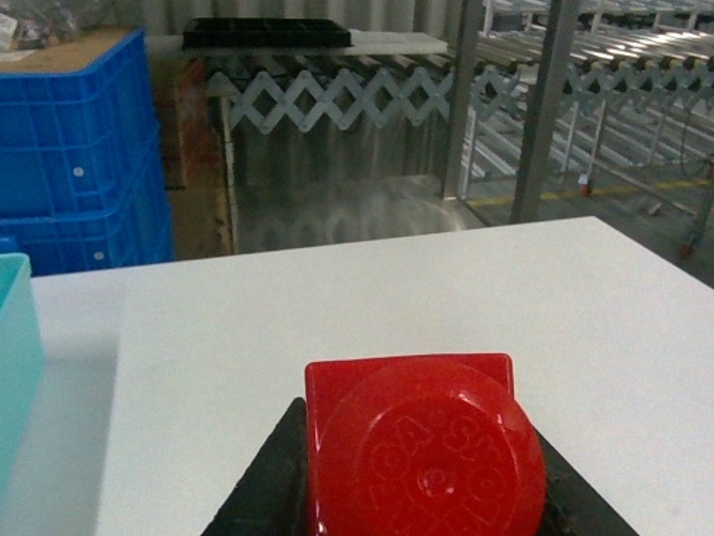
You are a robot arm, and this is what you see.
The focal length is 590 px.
In camera coordinates, the point at (154, 497) has a depth of 0.39 m.
In camera coordinates, the point at (453, 154) has a depth of 1.54 m.
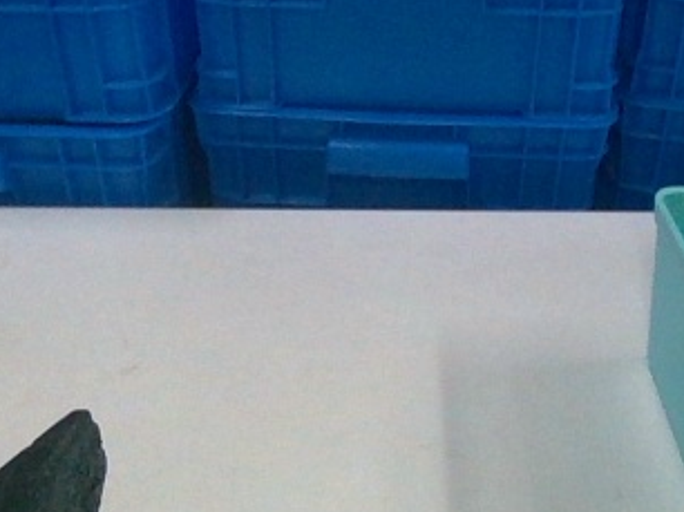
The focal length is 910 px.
In camera coordinates, the point at (343, 235) has a depth of 0.61 m.
In camera coordinates, the point at (106, 367) has a depth of 0.50 m.
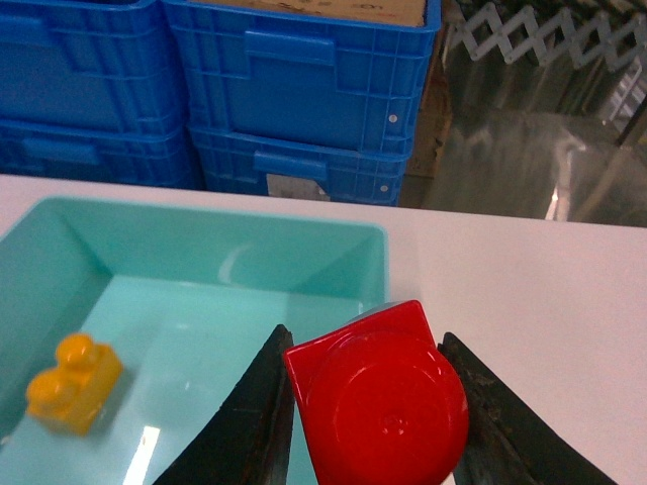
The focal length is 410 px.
In camera coordinates, the point at (331, 282) has a depth of 0.41 m.
In camera coordinates, the red block seen at (379, 399) has a depth of 0.07 m.
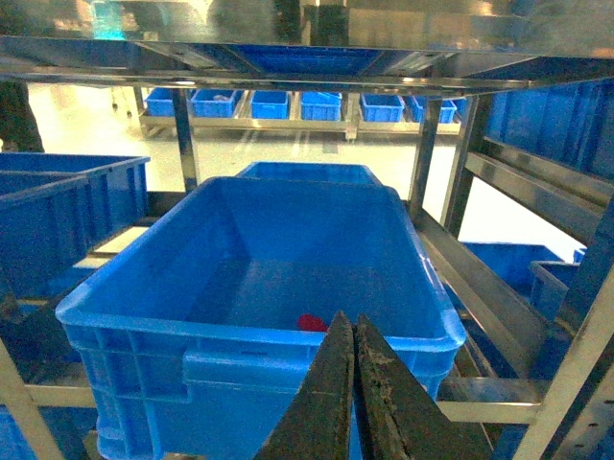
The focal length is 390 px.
In camera coordinates, the blue box seen at (143, 287) has a depth of 0.41 m.
In camera coordinates, the red block seen at (310, 323) has a depth of 0.52 m.
